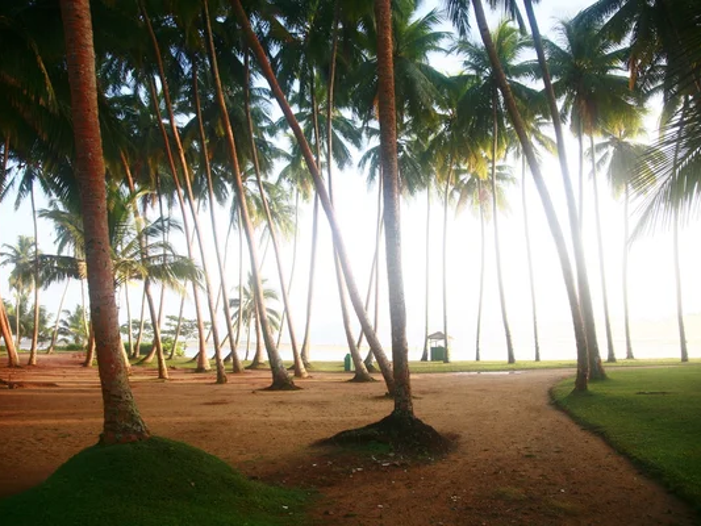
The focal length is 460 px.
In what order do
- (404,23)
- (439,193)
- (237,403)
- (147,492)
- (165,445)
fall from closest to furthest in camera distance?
(147,492) < (165,445) < (237,403) < (404,23) < (439,193)

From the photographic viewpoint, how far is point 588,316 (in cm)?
1118

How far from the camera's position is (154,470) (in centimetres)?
437

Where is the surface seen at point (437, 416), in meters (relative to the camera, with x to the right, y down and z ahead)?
(1.74, 3.08, 9.34)

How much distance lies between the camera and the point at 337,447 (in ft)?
22.4

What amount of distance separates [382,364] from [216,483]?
7075 millimetres

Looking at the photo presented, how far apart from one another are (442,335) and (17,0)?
26972 millimetres

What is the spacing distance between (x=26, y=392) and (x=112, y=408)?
10407 mm

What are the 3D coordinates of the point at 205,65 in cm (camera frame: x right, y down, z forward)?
(-551, -753, 1742)

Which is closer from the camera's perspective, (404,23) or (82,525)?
(82,525)

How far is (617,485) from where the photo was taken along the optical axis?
200 inches

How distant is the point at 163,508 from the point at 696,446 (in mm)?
6141

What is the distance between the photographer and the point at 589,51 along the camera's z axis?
16.9 meters

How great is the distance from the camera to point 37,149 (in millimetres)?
10572

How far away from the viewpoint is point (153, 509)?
385cm

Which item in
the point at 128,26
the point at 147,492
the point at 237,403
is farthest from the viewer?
the point at 237,403

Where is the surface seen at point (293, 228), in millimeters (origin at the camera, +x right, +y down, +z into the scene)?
(-3925, -2411, 31848)

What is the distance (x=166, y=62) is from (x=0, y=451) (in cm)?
1471

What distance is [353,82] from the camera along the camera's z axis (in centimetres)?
1696

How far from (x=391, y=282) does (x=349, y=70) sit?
490 inches

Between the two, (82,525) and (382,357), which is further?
(382,357)

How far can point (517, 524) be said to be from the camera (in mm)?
4243

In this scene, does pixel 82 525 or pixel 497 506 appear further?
pixel 497 506
